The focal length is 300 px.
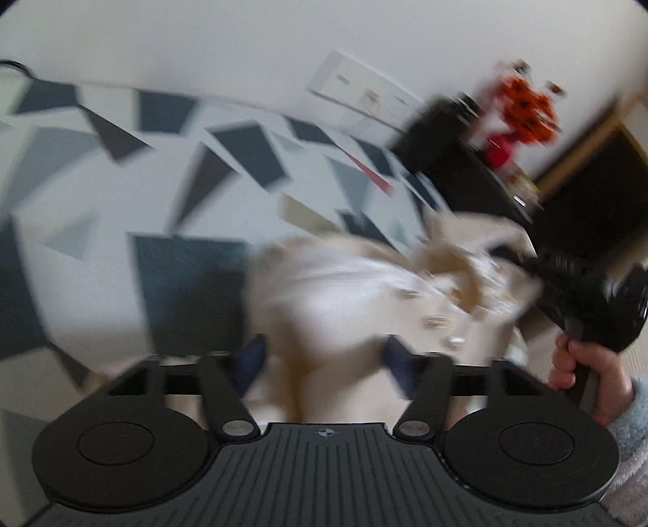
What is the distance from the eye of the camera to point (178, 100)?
1.131ft

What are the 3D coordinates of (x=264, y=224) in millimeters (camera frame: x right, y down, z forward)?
(-59, -49, 317)

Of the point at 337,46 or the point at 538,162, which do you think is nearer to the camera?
the point at 337,46

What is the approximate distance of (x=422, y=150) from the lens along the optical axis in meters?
0.654

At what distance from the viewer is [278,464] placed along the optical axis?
50 mm

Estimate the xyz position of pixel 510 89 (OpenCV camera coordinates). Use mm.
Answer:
(485, -464, 568)

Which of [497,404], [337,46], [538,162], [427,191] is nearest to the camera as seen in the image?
[497,404]

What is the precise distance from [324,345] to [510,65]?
0.877 m

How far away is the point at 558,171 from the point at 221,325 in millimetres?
1576

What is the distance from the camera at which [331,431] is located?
60 millimetres

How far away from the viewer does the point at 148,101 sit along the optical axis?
0.311 m

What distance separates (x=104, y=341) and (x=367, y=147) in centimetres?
60.3

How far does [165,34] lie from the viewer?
26.1 centimetres

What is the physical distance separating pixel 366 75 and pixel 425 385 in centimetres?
55.6

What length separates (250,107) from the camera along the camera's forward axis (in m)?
0.436

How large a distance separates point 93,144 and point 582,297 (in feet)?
1.726

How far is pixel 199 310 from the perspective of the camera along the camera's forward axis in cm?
22.5

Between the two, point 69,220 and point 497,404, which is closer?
point 497,404

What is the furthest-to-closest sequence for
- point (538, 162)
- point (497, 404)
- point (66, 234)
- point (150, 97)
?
point (538, 162) → point (150, 97) → point (66, 234) → point (497, 404)

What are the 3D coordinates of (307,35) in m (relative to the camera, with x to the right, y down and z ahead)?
(-0.020, -0.351, 0.358)

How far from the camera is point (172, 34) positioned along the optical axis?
267 mm

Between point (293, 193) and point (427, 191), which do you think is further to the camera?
point (427, 191)

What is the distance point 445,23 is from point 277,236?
1.728 feet
